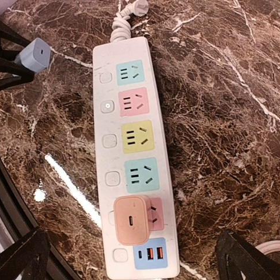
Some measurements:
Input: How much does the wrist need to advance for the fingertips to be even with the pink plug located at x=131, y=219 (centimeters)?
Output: Around 5.0 cm.
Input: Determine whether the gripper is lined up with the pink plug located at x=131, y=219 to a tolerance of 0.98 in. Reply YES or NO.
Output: NO.
